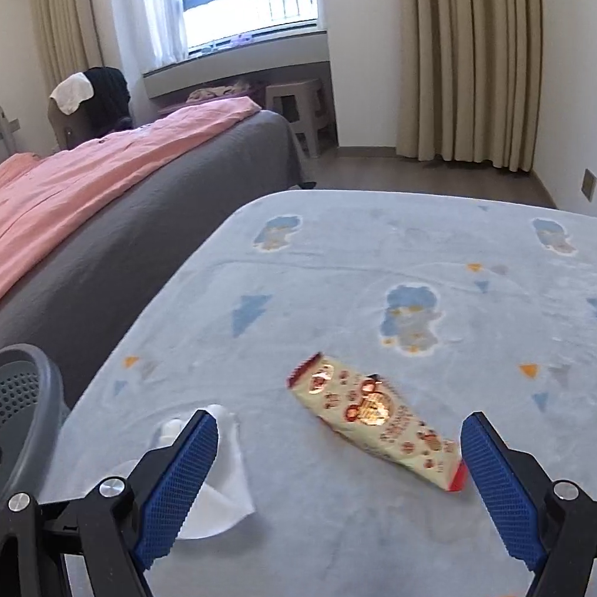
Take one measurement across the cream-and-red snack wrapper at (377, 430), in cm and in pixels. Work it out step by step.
Real size ≈ 3.8 cm
Edges: (363, 449), (401, 398)
Size in the image = sqrt((401 - 363)^2 + (449 - 398)^2) = 64 px
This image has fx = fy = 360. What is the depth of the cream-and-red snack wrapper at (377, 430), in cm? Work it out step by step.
Distance from the camera = focal length * real size / size in the image = 360 * 3.8 / 64 = 21.4 cm
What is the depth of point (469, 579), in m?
0.150
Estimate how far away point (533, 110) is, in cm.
132.0
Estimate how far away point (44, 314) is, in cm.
39.3
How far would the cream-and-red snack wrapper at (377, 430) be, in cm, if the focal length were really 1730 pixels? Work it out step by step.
Distance from the camera = focal length * real size / size in the image = 1730 * 3.8 / 64 = 102.7 cm
